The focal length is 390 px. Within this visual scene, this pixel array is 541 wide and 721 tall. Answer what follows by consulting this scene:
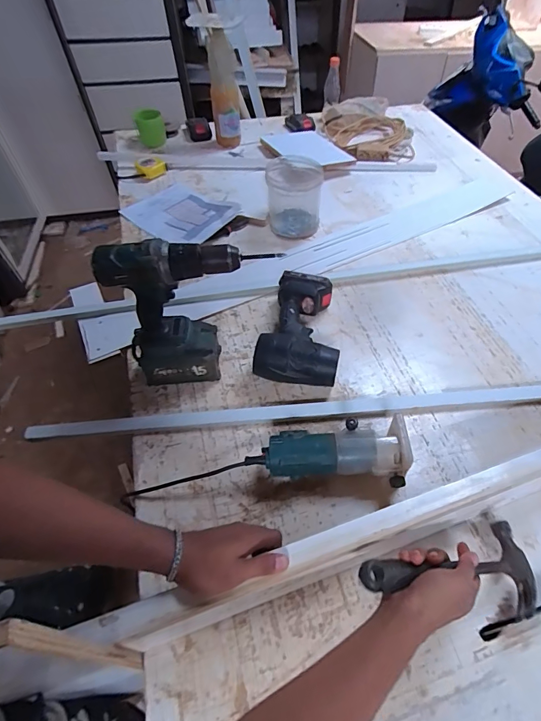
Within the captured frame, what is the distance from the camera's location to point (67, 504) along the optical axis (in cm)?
40.8

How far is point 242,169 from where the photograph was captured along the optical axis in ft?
4.37

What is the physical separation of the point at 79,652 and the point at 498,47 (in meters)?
2.35

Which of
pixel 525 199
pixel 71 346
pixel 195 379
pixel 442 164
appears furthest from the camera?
pixel 71 346

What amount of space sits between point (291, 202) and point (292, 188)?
0.161ft

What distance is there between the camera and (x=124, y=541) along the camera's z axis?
16.72 inches

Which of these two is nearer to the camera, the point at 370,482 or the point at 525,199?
the point at 370,482

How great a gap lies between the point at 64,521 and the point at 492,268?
1030mm

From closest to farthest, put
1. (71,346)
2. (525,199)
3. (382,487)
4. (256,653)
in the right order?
(256,653)
(382,487)
(525,199)
(71,346)

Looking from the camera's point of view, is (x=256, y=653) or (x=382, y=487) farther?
(x=382, y=487)

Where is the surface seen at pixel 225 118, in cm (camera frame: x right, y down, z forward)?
(-15.1, -86.0, 136.6)

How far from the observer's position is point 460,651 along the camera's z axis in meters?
0.49

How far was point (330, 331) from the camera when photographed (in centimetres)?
83.7

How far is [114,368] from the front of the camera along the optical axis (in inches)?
79.29

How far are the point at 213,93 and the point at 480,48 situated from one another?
1.29m

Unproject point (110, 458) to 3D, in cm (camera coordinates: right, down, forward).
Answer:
(-67.9, 41.9, 178.2)

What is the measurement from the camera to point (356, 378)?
2.476 ft

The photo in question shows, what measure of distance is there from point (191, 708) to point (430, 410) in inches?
21.62

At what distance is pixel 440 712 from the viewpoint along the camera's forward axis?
0.46 meters

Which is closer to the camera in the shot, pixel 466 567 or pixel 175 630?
pixel 466 567

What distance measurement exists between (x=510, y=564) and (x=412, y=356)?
40.4cm

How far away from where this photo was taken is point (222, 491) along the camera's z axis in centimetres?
64.1

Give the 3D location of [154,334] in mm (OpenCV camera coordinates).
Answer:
(-198, -47, 701)
